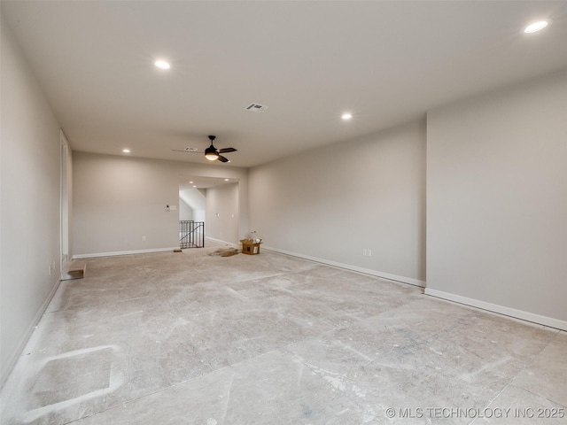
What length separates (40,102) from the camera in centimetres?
314

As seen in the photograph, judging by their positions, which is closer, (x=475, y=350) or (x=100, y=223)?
(x=475, y=350)

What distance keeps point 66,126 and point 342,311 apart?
5.33 m

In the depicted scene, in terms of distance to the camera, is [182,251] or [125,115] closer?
[125,115]

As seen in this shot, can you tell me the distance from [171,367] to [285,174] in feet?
18.7

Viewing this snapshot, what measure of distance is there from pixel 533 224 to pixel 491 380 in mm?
1924

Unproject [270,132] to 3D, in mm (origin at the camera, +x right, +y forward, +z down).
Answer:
(-239, 5004, -1492)

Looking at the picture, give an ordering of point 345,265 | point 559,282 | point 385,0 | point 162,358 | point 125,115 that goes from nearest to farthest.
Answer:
point 385,0 → point 162,358 → point 559,282 → point 125,115 → point 345,265

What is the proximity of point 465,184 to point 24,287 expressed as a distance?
496 cm

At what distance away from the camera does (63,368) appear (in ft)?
6.78

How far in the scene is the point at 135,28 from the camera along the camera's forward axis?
215 centimetres

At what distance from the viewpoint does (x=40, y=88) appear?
10.3ft

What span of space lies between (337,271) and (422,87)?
3477 millimetres

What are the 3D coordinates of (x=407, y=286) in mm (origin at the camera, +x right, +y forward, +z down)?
(1967, 4281, 1178)

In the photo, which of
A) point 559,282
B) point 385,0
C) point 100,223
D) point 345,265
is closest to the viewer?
point 385,0

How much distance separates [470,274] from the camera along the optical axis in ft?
11.3

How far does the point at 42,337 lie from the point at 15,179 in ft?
4.94

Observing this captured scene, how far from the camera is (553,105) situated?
9.31 ft

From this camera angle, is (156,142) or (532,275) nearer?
(532,275)

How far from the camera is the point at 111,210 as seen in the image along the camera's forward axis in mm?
6906

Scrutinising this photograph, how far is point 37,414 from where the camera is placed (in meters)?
1.60

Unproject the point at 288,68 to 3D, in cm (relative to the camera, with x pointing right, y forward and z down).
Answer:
(5, 276, -148)

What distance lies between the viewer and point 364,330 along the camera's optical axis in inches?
108
